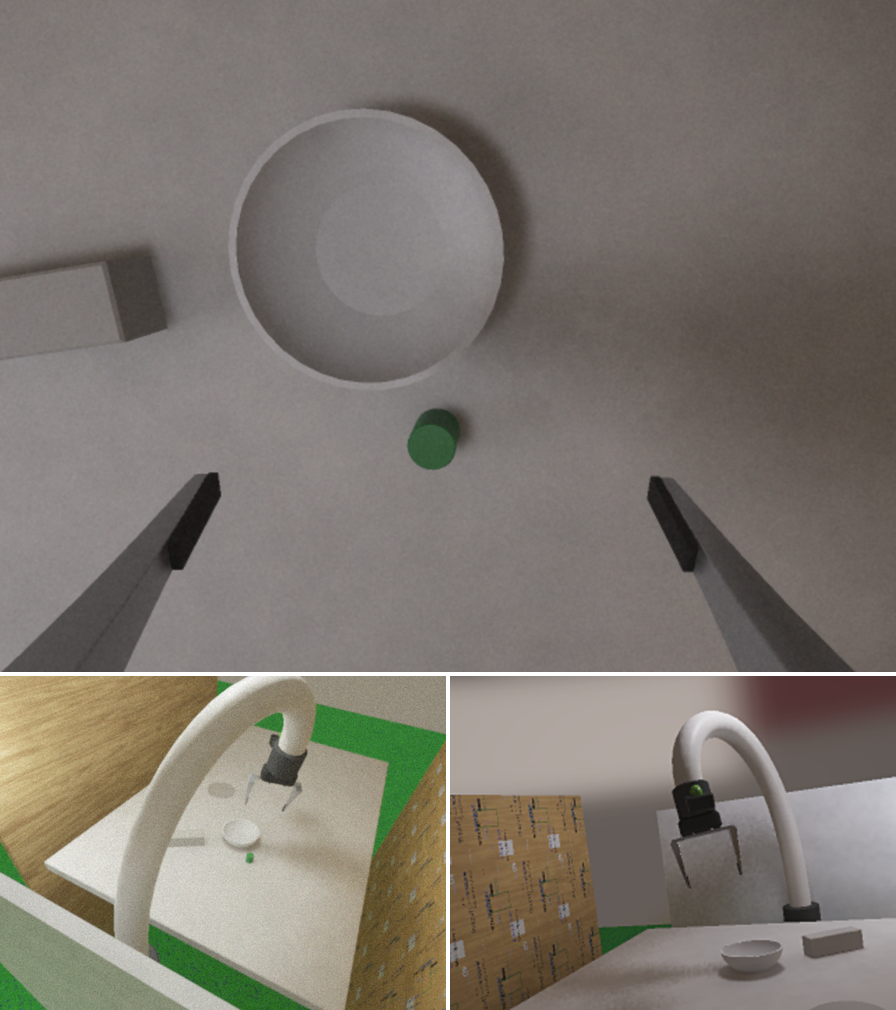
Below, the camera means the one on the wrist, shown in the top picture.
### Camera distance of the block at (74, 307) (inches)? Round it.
10

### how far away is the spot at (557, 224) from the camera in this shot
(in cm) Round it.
27

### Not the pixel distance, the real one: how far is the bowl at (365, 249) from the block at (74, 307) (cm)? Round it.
12

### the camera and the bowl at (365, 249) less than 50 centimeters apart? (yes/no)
Yes

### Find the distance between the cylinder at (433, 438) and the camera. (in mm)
270

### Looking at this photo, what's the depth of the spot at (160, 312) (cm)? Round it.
29

